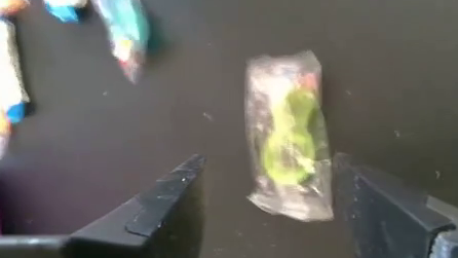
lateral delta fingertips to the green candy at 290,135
right: 1.0 cm
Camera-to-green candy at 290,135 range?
15.2 cm
